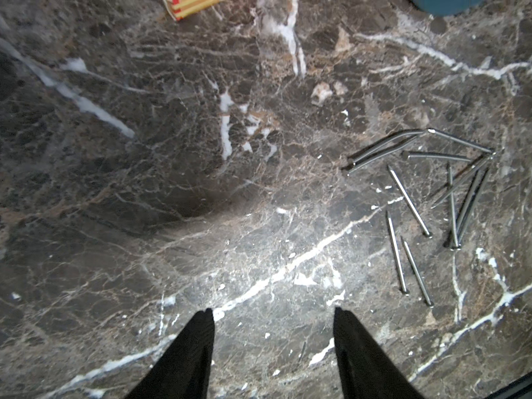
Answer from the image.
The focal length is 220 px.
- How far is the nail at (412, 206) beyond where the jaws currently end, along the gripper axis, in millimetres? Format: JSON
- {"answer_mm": 102}
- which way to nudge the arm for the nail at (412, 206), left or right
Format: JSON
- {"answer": "right"}
